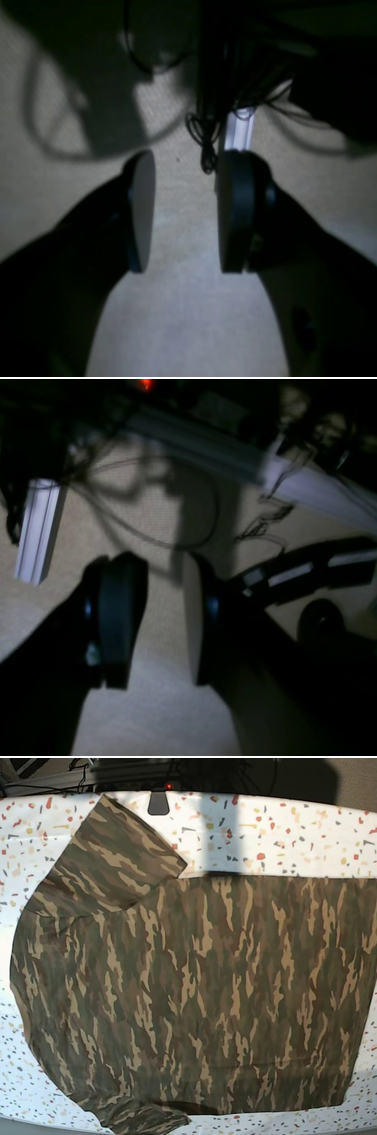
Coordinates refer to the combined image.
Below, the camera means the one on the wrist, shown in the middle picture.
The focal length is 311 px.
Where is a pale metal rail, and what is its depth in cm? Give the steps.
Pixel: (37, 528)
Edge pixels: (21, 527), (56, 535)
Apparent size = √((56 - 21)² + (535 - 527)²) = 36 px
Real size ≈ 6.1 cm
Distance = focal length × real size / apparent size = 311 × 6.1 / 36 = 52.7 cm
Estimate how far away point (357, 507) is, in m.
0.48
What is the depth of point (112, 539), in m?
0.54
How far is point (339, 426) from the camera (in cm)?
42.9
